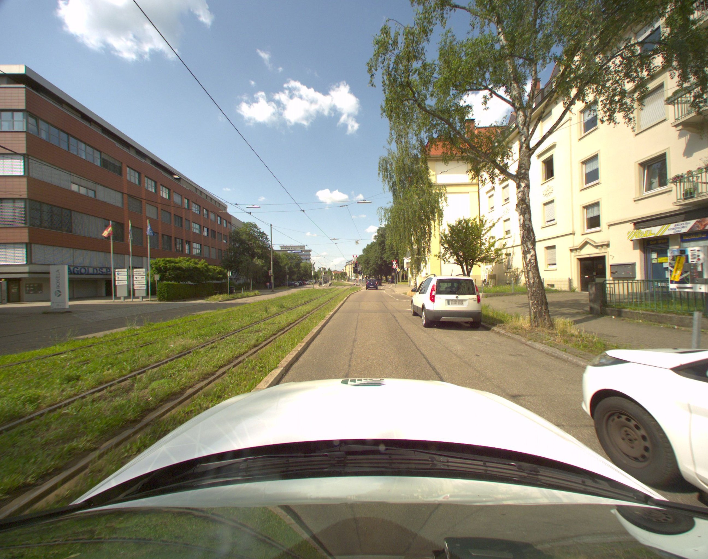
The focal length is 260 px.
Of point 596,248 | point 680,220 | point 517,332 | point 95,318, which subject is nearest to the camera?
point 517,332

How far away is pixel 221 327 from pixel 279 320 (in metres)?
2.10

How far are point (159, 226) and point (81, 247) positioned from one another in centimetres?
1462

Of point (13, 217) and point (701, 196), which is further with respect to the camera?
point (13, 217)

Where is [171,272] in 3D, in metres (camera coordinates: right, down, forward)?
(-17.20, -0.48, 24.38)

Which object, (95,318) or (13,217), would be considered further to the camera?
(13,217)

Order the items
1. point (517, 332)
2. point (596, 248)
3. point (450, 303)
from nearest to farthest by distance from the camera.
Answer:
point (517, 332), point (450, 303), point (596, 248)

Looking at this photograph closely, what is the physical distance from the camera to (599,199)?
1541 cm

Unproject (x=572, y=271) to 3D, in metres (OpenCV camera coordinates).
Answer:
(14.10, -0.40, 17.45)

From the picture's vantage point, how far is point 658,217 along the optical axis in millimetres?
12028

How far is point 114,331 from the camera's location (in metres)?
9.67

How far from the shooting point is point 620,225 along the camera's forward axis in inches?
555

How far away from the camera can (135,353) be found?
5547mm

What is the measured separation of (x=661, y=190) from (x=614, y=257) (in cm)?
374

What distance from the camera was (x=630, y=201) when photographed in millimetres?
13530

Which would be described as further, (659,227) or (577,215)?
(577,215)

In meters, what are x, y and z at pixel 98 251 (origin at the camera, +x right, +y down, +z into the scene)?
(-32.42, -3.26, 33.00)

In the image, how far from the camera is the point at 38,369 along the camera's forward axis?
4915 mm

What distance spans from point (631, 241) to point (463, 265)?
469 inches

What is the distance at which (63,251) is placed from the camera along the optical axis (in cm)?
2872

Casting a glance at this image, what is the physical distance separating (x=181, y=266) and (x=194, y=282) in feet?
9.64

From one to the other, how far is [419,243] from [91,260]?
38704 mm

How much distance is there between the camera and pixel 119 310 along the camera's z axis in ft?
57.2
